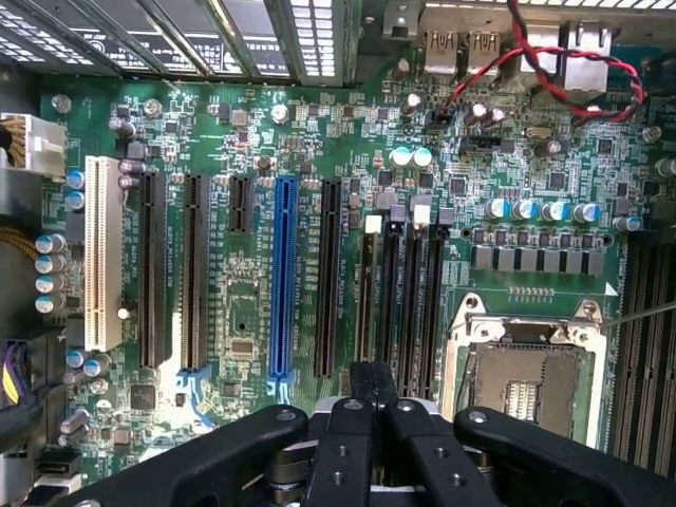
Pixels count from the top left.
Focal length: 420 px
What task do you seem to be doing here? Working on a computer's insides, perhaps assembling or repairing it
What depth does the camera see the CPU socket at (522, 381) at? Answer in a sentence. In camera coordinates, the CPU socket at (522, 381) has a depth of 198 mm.
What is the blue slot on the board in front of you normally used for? Plugging in an expansion card
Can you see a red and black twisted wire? Yes, near the top right
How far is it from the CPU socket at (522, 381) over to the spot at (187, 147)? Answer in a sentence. A string stretched from the CPU socket at (522, 381) to the spot at (187, 147) would measure 193 mm.
